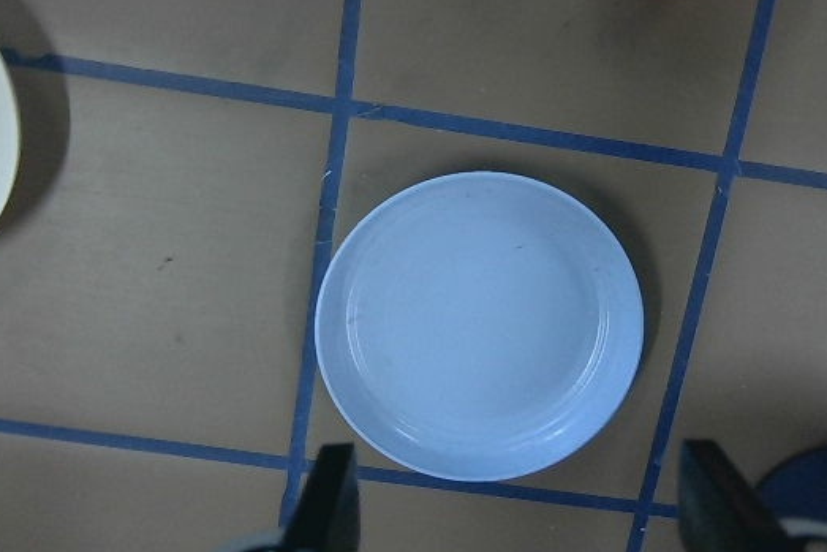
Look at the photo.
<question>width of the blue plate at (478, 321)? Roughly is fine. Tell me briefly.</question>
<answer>Measured across, the blue plate at (478, 321) comes to 20 centimeters.</answer>
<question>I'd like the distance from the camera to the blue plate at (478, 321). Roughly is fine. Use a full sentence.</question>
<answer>As far as I can tell, the blue plate at (478, 321) is 46 centimeters from the camera.</answer>
